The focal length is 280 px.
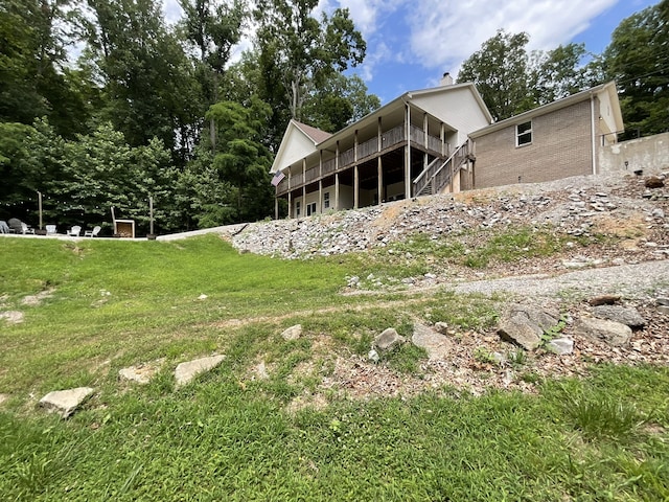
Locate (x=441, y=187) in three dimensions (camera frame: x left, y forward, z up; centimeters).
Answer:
(-537, 1403, 317)

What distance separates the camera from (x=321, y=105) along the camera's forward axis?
102 ft

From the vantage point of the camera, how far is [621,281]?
4.39 meters

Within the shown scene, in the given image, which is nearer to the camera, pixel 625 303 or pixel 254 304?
pixel 625 303

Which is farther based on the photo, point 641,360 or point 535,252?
point 535,252

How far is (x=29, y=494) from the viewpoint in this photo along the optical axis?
1824 millimetres

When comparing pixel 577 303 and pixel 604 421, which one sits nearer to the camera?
pixel 604 421

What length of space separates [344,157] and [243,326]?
619 inches

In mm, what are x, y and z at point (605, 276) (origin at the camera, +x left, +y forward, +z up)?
(-4695, 4844, -443)

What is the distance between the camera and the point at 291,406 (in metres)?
2.62

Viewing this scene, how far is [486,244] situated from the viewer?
831cm

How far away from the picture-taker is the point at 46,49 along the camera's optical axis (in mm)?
24906

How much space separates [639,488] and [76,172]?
28926mm

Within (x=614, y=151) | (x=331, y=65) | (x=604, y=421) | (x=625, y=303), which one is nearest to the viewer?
(x=604, y=421)

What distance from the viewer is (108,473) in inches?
77.9

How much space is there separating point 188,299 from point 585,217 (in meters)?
11.5

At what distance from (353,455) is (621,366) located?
275 cm

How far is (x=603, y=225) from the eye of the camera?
7.55 m

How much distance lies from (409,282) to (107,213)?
2450 centimetres

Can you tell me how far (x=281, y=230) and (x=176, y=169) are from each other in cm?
1688

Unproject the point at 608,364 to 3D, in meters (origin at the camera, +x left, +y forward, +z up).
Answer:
(-2.72, 2.77, -1.12)

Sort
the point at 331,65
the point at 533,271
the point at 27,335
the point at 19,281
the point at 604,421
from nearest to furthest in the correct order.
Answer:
the point at 604,421 < the point at 27,335 < the point at 533,271 < the point at 19,281 < the point at 331,65

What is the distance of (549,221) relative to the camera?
27.6 ft
